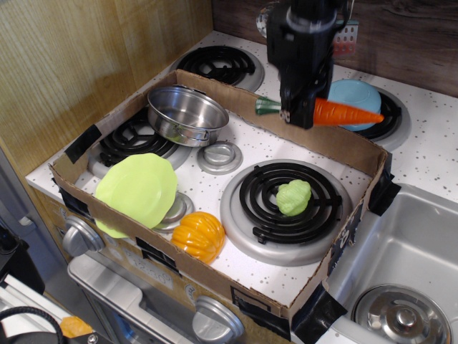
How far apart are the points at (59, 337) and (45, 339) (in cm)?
0.8
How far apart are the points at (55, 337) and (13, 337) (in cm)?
2.7
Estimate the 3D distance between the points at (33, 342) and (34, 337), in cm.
0.4
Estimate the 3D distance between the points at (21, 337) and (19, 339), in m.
0.001
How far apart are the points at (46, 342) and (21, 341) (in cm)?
1.6
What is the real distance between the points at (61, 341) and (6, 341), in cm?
3.5
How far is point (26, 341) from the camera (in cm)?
27.1
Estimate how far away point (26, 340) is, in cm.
27.1
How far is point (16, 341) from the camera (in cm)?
27.1
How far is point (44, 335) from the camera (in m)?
0.273
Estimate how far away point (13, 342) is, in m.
0.271
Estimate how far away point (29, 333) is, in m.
0.274
